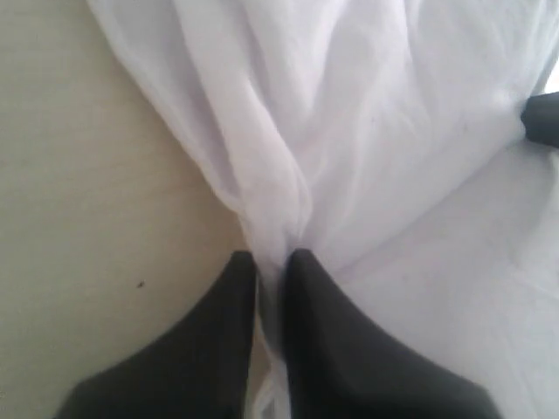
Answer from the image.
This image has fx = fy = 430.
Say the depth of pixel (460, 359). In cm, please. Its depth is about 19.2cm.
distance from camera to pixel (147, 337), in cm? It's 12.3cm away.
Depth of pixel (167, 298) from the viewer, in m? Its depth is about 0.127m.
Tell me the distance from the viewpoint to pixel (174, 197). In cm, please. That's 13.0cm.
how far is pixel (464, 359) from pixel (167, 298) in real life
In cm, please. Around 14.0cm.
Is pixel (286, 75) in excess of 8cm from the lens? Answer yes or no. yes
